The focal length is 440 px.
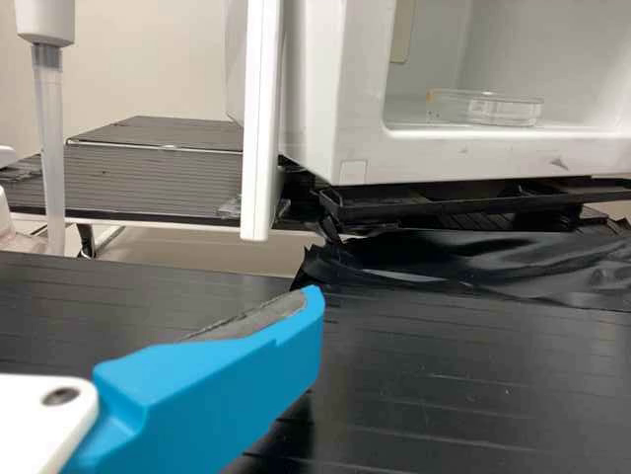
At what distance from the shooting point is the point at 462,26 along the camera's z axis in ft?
1.816

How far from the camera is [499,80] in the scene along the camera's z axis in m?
0.507

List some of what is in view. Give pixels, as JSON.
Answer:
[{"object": "dish", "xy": [485, 109]}]

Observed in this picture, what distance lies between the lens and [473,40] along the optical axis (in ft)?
1.796
